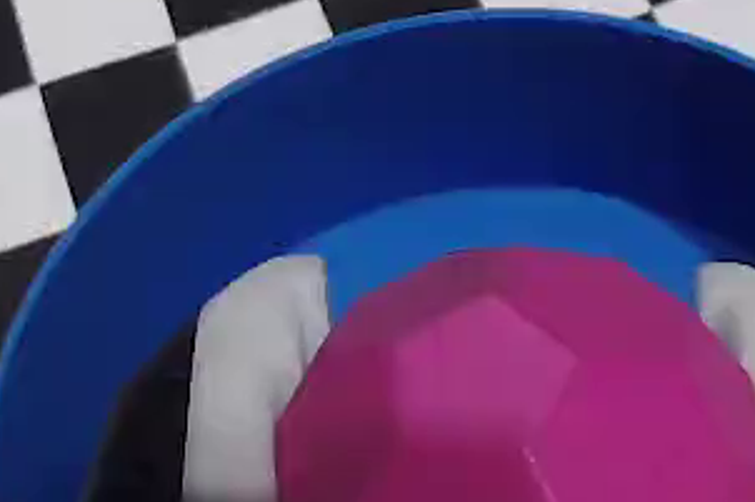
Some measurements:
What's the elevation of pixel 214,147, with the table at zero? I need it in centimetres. 3.1
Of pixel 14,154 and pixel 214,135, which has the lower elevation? pixel 14,154
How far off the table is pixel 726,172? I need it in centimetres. 1.6
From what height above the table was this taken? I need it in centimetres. 15.5
